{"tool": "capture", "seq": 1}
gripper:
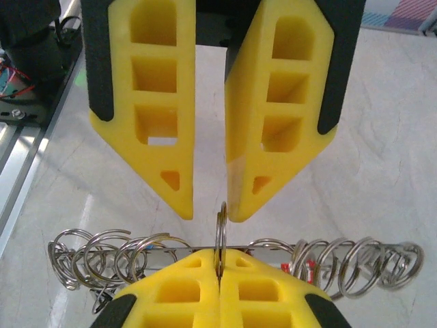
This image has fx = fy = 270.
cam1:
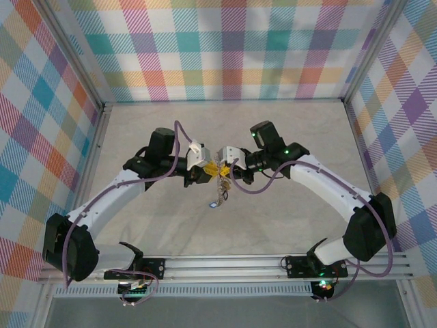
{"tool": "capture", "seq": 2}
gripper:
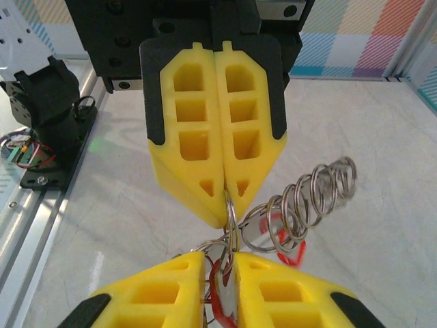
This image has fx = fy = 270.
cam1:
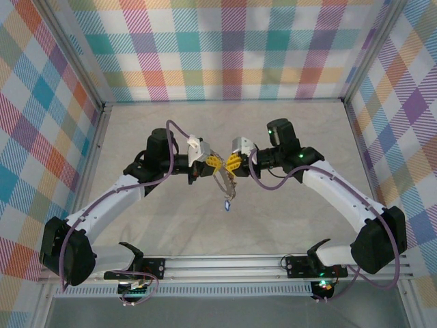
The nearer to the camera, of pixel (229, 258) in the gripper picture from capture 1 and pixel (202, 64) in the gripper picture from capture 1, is pixel (229, 258) in the gripper picture from capture 1.
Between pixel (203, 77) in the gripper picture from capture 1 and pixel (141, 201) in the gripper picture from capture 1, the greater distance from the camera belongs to pixel (203, 77) in the gripper picture from capture 1.
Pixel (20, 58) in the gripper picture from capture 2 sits 328 millimeters from the camera.
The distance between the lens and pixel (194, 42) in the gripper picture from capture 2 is 96 millimeters.
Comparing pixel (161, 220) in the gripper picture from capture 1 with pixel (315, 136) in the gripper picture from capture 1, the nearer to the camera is pixel (315, 136) in the gripper picture from capture 1.
